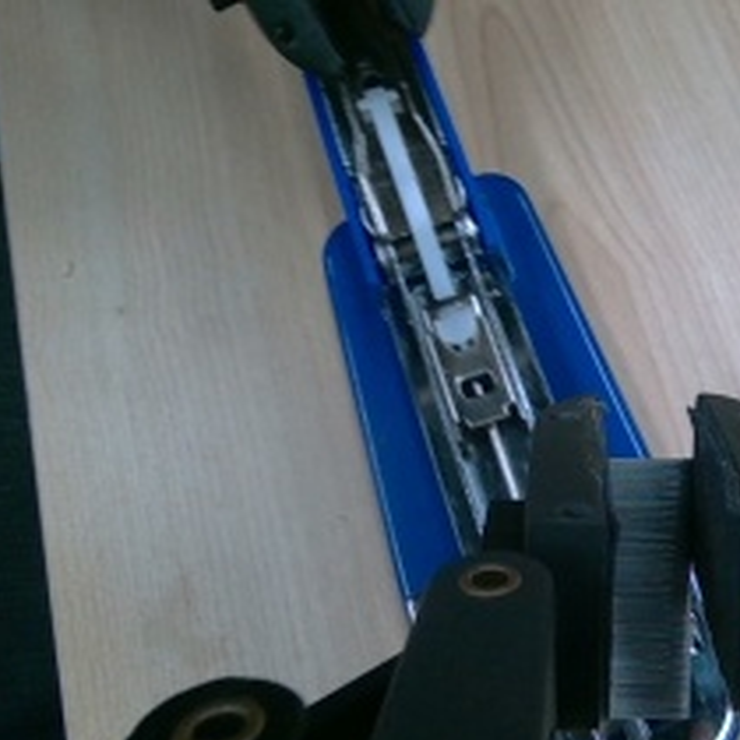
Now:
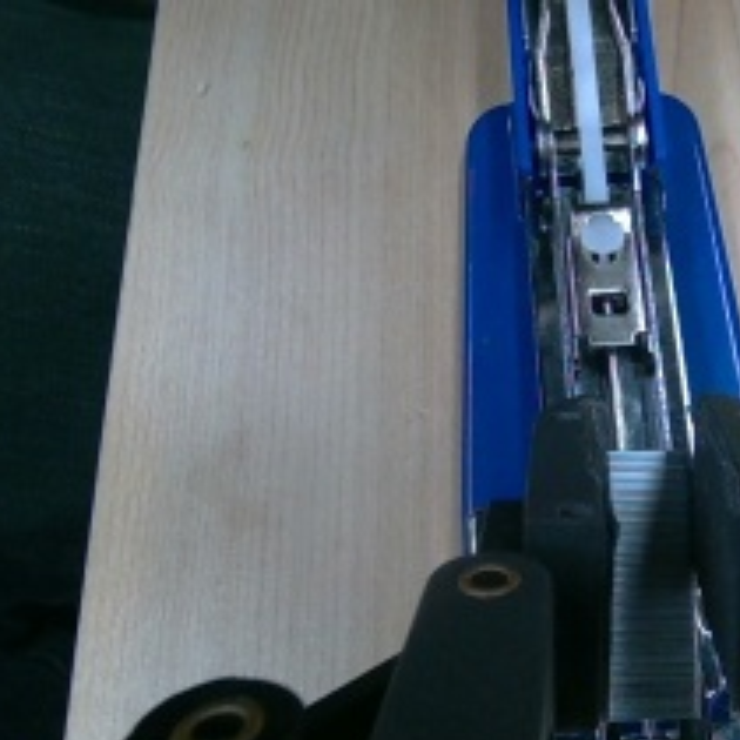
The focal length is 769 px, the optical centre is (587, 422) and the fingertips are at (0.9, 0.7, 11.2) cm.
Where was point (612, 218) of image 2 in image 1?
[462, 308]
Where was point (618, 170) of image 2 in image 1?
[459, 260]
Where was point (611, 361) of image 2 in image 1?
[493, 434]
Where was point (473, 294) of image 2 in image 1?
[362, 398]
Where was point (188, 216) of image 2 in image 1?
[84, 391]
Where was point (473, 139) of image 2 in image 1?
[328, 256]
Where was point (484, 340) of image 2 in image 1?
[382, 437]
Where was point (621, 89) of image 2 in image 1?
[443, 189]
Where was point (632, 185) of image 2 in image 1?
[472, 273]
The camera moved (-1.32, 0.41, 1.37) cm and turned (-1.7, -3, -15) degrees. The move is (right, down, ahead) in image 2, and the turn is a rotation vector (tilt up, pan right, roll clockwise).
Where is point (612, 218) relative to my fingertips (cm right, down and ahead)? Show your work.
Match in image 1: (462, 308)
Lens distortion: small
With the camera's turn undone = (462, 308) rotated by (1.7, 3, 15) degrees = (539, 262)
Shift in x = 539 - 612 = -73 px
Pixels from centre = 539 - 587 = -48 px
Depth = (focal length * move right - pixels from centre * move ahead) / shift = (769 * (-1.32) - (-48) * 1.37) / (-73) = (-1015.08 - (-65.76)) / (-73) = -949.32 / (-73) = 13.0 cm
Right of the camera = (x - centre x) * depth / focal length = (612 - 587) * 13.0 / 769 = 0.4 cm
Down from the camera = (y - centre y) * depth / focal length = (218 - 422) * 13.0 / 769 = -3.4 cm
From the fingertips = (right, down, depth) - fingertips = (0.4, -3.4, 13.0) - (0.9, 0.7, 11.2) = (-0.5, -4.1, 1.8) cm
If I closed now, would that point be between the fingertips? no
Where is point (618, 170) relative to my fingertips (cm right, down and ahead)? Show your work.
Match in image 1: (459, 260)
Lens distortion: small
With the camera's turn undone = (459, 260) rotated by (1.7, 3, 15) degrees = (548, 215)
Shift in x = 548 - 618 = -70 px
Pixels from centre = 548 - 587 = -39 px
Depth = (focal length * move right - pixels from centre * move ahead) / shift = (769 * (-1.32) - (-39) * 1.37) / (-70) = (-1015.08 - (-53.43)) / (-70) = -961.65 / (-70) = 13.7 cm
Right of the camera = (x - centre x) * depth / focal length = (618 - 587) * 13.7 / 769 = 0.6 cm
Down from the camera = (y - centre y) * depth / focal length = (170 - 422) * 13.7 / 769 = -4.5 cm
From the fingertips = (right, down, depth) - fingertips = (0.6, -4.5, 13.7) - (0.9, 0.7, 11.2) = (-0.3, -5.2, 2.5) cm
If I closed now, would that point be between the fingertips? no
